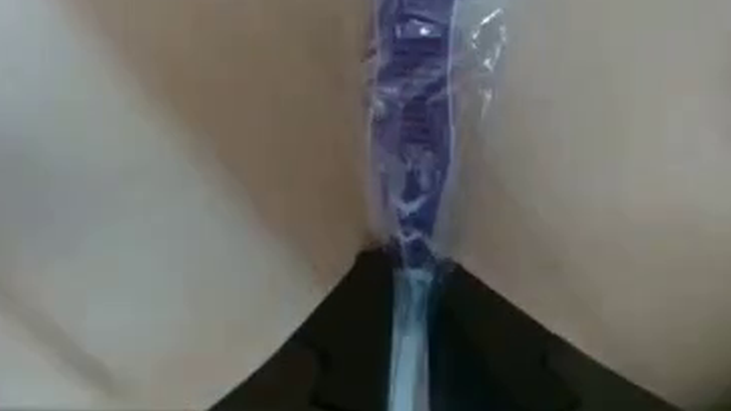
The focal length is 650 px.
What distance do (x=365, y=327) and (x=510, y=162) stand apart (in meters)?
0.041

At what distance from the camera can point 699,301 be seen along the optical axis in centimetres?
12.0

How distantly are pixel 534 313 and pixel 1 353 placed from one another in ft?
0.296

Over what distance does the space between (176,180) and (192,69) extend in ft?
0.057

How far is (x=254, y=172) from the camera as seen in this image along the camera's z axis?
9.9 cm

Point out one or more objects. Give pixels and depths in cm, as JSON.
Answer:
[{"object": "toothbrush", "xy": [409, 69], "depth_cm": 9.6}]

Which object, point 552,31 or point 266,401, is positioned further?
point 552,31

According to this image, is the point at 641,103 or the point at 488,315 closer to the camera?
the point at 488,315

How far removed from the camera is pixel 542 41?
0.096 m

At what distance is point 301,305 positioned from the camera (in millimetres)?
110

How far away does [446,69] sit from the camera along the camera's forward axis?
0.316 feet

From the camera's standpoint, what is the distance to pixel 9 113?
3.58 inches

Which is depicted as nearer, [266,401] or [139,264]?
[266,401]

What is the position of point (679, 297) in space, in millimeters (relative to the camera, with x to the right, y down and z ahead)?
(56, 16, 119)

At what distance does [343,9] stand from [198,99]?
25mm

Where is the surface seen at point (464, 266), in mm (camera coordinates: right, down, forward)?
(16, 10, 109)

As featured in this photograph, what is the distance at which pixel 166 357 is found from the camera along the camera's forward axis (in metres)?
0.111

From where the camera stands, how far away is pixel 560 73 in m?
0.099
